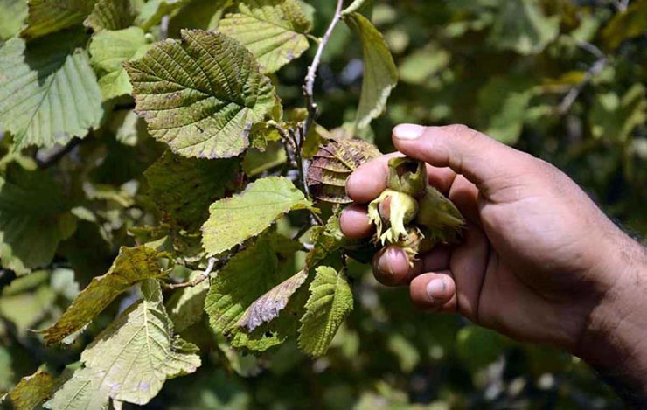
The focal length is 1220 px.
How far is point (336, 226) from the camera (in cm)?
62.0
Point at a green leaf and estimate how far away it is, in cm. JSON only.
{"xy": [201, 94], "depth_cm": 62.0}
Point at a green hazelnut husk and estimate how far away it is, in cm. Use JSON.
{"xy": [439, 217], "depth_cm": 60.7}
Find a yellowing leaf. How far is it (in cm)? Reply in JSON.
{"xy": [129, 358], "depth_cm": 59.8}
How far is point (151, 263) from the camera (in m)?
0.61
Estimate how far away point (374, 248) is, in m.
0.62
